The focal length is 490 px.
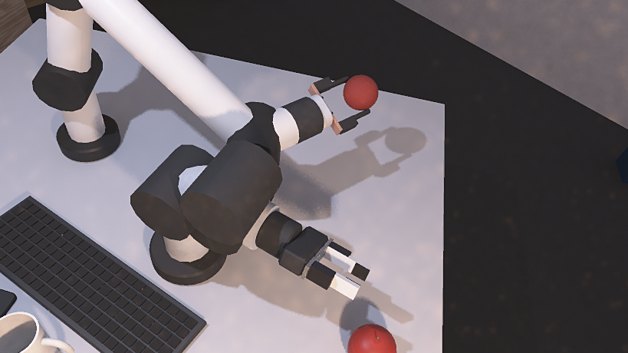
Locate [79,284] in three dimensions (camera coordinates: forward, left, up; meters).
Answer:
(0.820, 0.394, -0.181)

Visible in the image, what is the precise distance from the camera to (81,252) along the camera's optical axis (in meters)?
0.86

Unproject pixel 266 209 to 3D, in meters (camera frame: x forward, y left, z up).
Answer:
(0.733, 0.072, -0.050)

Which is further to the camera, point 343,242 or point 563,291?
point 563,291

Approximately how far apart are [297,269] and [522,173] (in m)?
1.84

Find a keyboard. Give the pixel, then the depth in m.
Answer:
(87, 287), 0.818 m

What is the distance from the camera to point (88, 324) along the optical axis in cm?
77.7

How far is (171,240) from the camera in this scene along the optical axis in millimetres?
807

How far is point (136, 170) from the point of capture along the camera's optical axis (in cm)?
101.4

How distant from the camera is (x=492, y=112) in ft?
8.25

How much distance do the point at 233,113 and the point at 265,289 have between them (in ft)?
1.04

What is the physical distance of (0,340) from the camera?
2.299 feet

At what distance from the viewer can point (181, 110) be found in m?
1.15

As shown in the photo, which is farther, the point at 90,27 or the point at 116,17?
the point at 90,27

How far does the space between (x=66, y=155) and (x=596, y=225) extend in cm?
205.8

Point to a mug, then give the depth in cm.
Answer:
(19, 338), 73.6 cm

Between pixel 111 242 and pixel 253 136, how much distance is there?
1.155ft

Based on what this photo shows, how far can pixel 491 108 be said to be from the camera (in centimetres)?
253.5
